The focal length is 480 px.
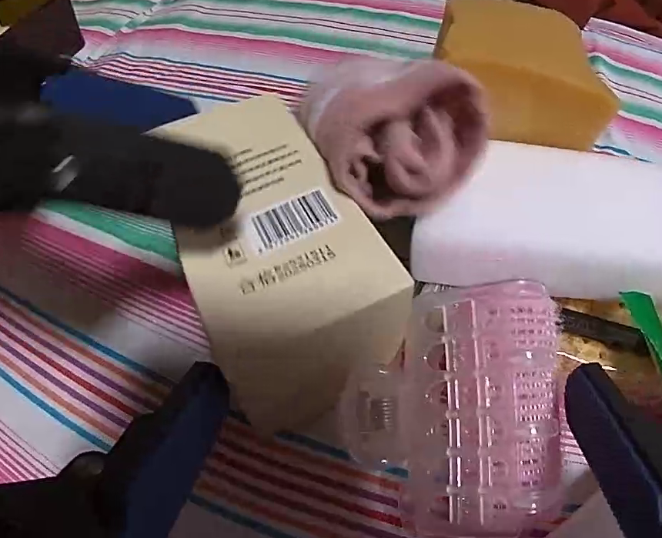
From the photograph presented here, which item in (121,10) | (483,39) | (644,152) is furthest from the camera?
(121,10)

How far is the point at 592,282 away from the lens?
12.7 cm

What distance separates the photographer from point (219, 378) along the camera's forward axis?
0.113 meters

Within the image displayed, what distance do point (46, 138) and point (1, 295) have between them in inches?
5.59

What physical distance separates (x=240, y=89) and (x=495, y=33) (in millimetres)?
151

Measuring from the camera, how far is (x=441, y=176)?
125mm

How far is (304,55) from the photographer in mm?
270

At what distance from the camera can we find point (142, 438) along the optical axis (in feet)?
0.275

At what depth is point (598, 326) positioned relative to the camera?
134 mm

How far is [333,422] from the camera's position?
0.464ft

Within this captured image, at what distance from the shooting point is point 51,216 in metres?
0.200

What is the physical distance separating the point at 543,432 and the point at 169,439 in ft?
0.276

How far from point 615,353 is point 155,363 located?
0.501 feet

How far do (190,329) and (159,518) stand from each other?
91 mm

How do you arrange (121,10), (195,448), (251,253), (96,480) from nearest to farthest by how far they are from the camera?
1. (96,480)
2. (195,448)
3. (251,253)
4. (121,10)

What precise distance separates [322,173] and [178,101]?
0.066 metres

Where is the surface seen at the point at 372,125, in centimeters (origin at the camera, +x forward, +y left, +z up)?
(12.4, -1.1, 3.9)

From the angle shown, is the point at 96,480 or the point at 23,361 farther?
the point at 23,361

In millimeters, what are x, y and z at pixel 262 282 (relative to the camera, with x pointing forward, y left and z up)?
(112, 16, -3)

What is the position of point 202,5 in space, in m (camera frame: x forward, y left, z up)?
(0.327, 0.109, 0.206)

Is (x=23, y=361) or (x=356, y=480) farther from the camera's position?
(x=23, y=361)

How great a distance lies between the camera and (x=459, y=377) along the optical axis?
110mm

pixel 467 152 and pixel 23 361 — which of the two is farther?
pixel 23 361
